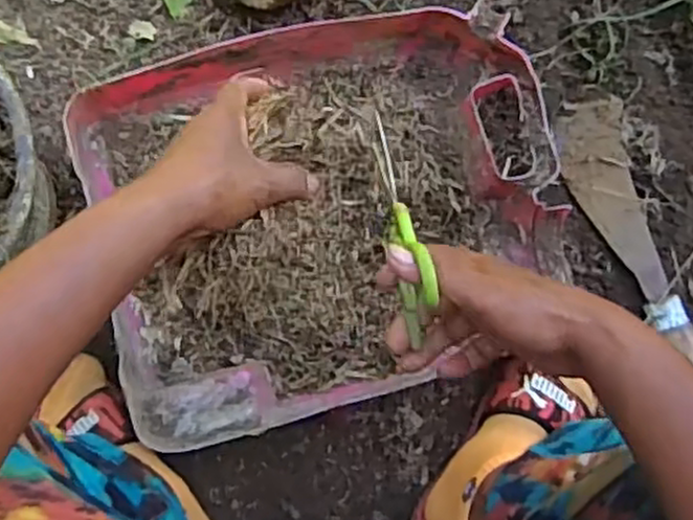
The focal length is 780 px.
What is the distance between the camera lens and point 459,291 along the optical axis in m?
0.444

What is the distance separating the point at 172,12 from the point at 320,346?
0.387 m

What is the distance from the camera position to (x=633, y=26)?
32.19 inches

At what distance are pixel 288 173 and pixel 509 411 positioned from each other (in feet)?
1.135

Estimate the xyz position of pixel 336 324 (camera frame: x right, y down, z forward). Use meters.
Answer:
(-0.010, 0.062, 0.744)

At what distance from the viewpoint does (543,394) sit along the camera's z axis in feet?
2.350

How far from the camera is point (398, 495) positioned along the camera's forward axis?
0.759 metres

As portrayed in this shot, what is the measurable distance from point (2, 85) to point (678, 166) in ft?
2.083

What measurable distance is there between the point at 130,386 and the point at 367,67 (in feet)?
1.283

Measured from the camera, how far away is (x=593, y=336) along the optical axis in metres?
0.430

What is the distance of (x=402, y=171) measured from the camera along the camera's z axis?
76.9 centimetres

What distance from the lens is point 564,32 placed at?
2.707 ft

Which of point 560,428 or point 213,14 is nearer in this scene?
point 560,428

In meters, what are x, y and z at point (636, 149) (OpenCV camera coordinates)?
(0.293, -0.112, 0.799)

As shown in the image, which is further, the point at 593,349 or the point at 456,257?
the point at 456,257

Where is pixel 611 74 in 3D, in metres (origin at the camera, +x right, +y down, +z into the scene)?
(0.270, -0.188, 0.807)

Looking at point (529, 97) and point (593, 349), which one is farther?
point (529, 97)

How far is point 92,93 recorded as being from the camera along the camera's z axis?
0.701 meters

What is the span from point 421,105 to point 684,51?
27.4 cm

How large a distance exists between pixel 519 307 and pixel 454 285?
3.8 centimetres

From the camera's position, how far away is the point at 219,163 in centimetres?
45.4

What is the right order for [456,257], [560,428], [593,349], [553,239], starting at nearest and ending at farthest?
[593,349] → [456,257] → [560,428] → [553,239]

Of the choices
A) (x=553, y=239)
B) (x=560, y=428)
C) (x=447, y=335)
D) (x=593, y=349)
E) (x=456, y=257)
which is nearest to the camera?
(x=593, y=349)
